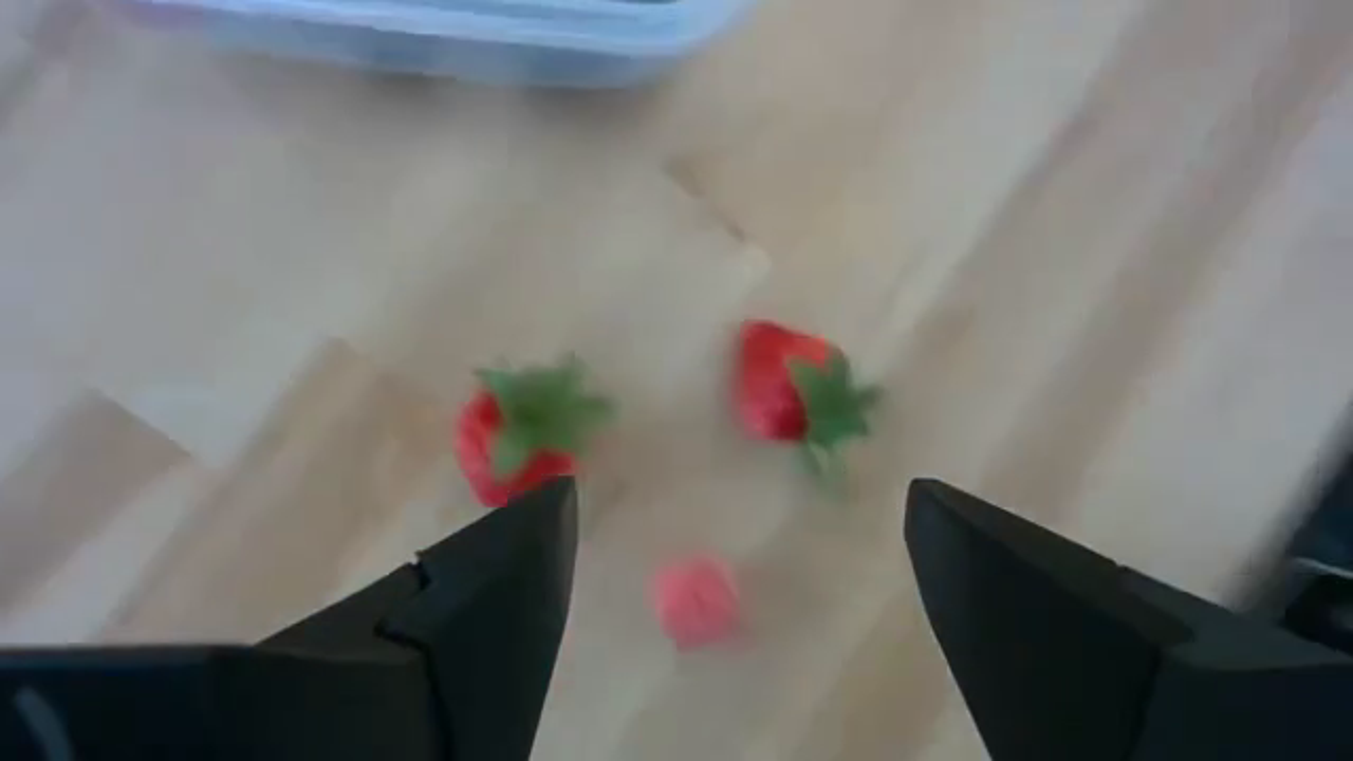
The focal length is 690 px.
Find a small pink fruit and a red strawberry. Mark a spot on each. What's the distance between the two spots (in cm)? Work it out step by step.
Small pink fruit: pixel (698, 609), depth ≈ 19.6 cm
Red strawberry: pixel (529, 419), depth ≈ 18.0 cm
Gap across the image ≈ 7.1 cm
Depth gap = 19.6 - 18.0 = 1.6 cm
Total distance = sqrt(gap across the image^2 + depth gap^2) = sqrt(7.1^2 + 1.6^2) = 7.3 cm
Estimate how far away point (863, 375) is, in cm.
21.4
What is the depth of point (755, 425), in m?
0.199
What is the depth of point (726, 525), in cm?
20.9
